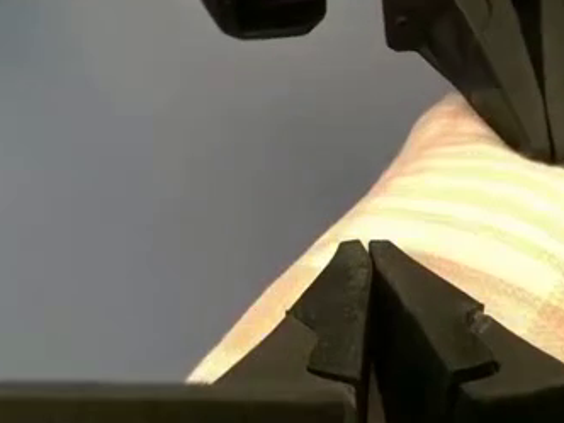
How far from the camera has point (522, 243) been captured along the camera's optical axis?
95 millimetres

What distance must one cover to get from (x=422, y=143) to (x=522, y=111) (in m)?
0.028

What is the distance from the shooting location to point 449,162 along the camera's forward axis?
0.121 m

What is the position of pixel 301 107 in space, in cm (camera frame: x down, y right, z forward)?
(-4.8, 0.9, 25.4)

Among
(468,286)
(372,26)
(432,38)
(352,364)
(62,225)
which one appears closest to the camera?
(352,364)

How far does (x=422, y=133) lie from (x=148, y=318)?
0.345ft

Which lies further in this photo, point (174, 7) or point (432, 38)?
point (174, 7)

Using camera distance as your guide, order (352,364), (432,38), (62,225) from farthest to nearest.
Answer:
(62,225) > (432,38) > (352,364)

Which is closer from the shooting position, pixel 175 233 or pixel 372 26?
pixel 175 233

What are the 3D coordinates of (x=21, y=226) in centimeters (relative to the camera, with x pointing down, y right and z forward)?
(0.6, -10.0, 21.9)

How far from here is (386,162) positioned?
22.2 cm

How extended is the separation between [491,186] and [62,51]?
0.274 m

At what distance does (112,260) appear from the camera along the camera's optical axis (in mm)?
202

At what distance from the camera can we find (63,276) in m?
0.200

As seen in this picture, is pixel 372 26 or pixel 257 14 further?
pixel 372 26

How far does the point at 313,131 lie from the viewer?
24.1 centimetres

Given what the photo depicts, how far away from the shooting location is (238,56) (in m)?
0.290

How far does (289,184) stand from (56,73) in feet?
0.514

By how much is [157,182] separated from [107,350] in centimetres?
7.6

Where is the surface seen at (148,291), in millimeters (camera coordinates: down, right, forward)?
(27, -45, 191)

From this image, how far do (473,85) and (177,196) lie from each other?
0.414 ft

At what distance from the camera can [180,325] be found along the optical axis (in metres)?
0.180

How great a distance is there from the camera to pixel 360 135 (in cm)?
23.6
